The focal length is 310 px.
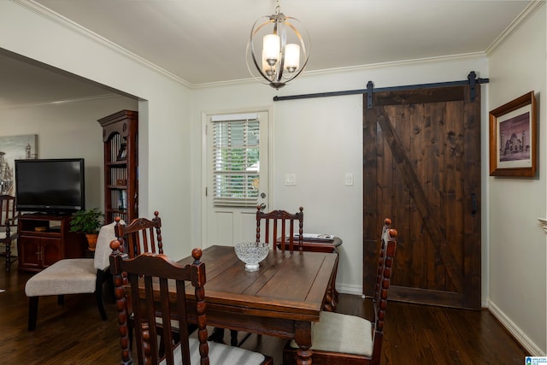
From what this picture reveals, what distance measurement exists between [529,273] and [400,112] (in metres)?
1.76

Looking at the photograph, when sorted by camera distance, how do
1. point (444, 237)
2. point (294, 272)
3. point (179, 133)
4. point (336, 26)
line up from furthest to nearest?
point (179, 133) > point (444, 237) > point (336, 26) > point (294, 272)

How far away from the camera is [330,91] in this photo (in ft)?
11.4

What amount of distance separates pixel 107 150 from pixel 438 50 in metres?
3.86

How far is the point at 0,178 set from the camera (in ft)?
17.3

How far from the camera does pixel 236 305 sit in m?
1.39

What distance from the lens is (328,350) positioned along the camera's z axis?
1.52 meters

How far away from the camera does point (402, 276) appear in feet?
10.4

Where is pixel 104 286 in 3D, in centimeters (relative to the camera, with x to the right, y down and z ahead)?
(-163, 101, 299)

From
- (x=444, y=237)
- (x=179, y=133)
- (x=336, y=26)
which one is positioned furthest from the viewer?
(x=179, y=133)

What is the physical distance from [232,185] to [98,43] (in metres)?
1.99

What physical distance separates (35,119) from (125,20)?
3.87 m

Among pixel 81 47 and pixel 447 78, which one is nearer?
pixel 81 47

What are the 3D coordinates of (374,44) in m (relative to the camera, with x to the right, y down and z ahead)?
(0.92, -1.25, 2.82)

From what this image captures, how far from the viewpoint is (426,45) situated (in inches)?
111

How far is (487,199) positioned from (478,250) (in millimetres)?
502

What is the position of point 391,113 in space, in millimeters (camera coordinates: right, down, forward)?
(1225, -716, 3213)

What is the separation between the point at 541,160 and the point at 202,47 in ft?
9.28

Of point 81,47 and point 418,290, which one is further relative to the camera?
point 418,290

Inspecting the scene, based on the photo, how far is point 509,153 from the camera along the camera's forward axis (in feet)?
8.34

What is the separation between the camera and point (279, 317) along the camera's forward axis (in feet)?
4.37

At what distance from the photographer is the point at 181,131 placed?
12.5 ft

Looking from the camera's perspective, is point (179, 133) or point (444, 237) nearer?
point (444, 237)
